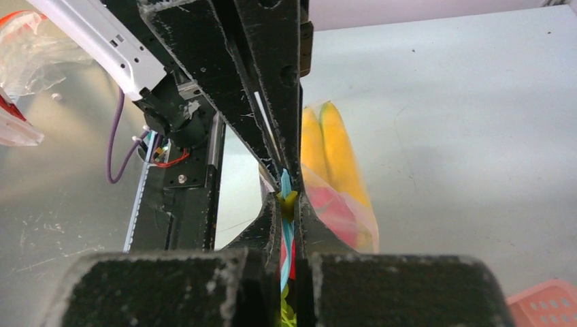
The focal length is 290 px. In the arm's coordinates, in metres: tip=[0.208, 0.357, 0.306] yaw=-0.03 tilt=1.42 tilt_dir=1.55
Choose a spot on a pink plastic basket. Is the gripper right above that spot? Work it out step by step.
Pink plastic basket: at (543, 306)
Where the gripper would land: (310, 285)
Gap right in the picture ≈ 0.264 m
Gap up in the picture ≈ -0.032 m
Picture right, in the arm's axes = (cos(yaw), sin(yaw)) = (cos(-0.03), sin(-0.03)) = (1.000, -0.030)
Picture up, in the arm's axes = (-sin(yaw), cos(yaw)) = (0.030, 1.000)
Move = gap right × picture right + gap up × picture up = 0.264 × (1.000, -0.030) + (-0.032) × (0.030, 1.000) = (0.263, -0.040) m
New position = tip + move = (0.208, 0.357) + (0.263, -0.040) = (0.471, 0.317) m
Distance to move = √(0.263² + (-0.040)²) = 0.266 m
Lined up (within 0.02 m)? 0.266 ≥ 0.02, so no
